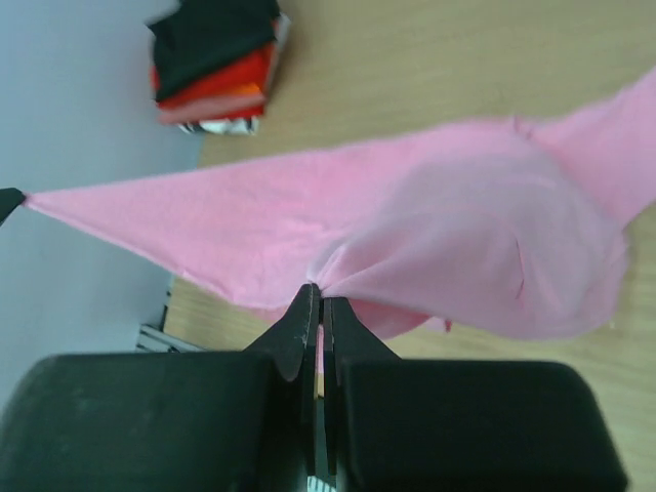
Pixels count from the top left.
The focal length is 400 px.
- How far does the surface at (125,275) lie from the point of view of this shot? Roughly is fine.
- roughly 82 cm
- How far does the surface at (98,158) lie from the point of view of this shot? Roughly is fine.
- roughly 77 cm
- How far does the surface at (484,370) lie from the point of view of this shot? Roughly is fine.
- roughly 3 cm
- How far does the surface at (272,152) lie from the point of view of this shot? Roughly is fine.
- roughly 71 cm
